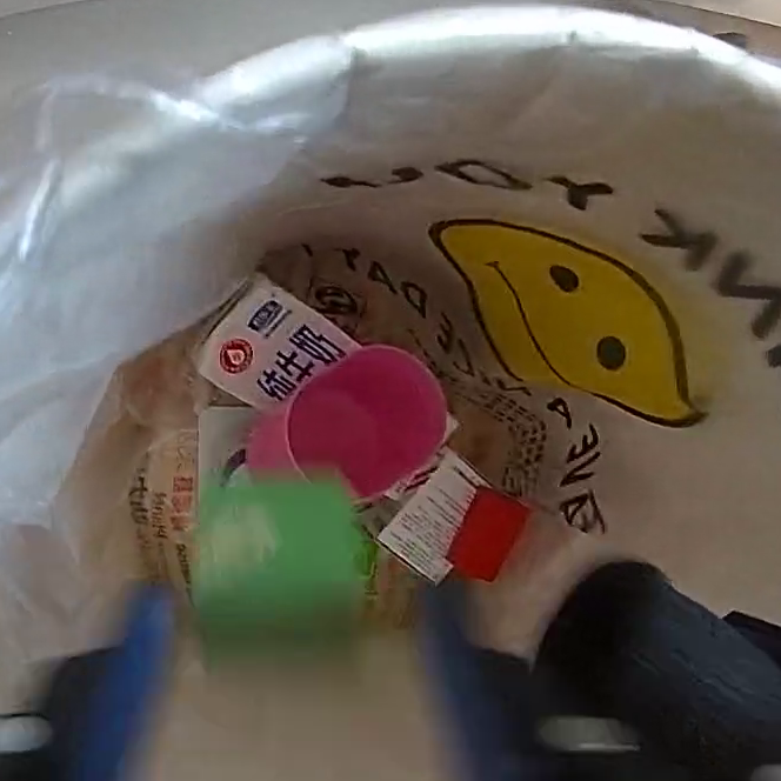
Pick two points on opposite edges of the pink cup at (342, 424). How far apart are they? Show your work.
Physical size ~ 5.6 cm
Opposite edges: (311, 378), (387, 492)
Size in pixels = sqrt((387 - 311)**2 + (492 - 378)**2) = 137 px
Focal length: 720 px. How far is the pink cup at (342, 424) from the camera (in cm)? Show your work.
Distance from the camera = focal length * physical size / size in pixels = 720 * 5.6 / 137 = 29.4 cm
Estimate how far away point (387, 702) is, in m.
0.304
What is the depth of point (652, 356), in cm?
20.0
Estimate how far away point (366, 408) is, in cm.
29.4
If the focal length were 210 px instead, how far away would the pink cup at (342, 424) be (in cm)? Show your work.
Distance from the camera = focal length * physical size / size in pixels = 210 * 5.6 / 137 = 8.6 cm
